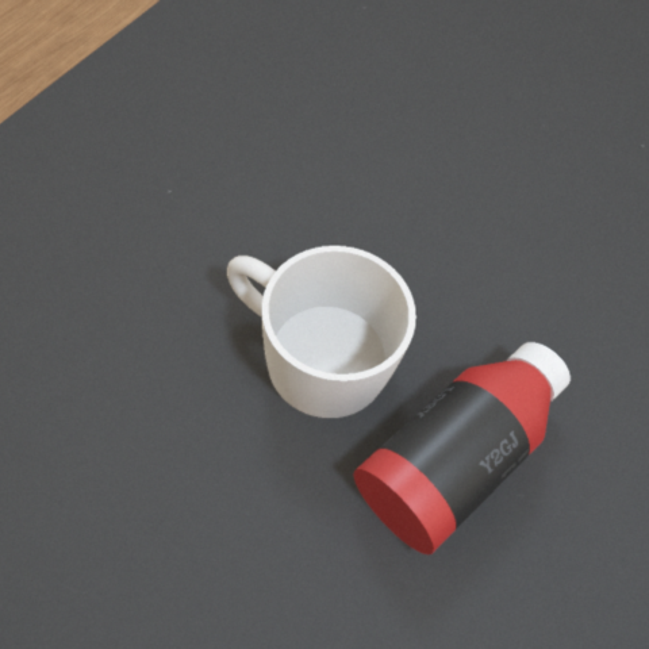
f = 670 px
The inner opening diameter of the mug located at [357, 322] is 69 mm.
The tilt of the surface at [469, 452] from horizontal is 13°.
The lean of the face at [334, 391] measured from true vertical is 2°.
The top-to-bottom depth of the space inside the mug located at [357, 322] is 53 mm.
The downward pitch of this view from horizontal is 62°.
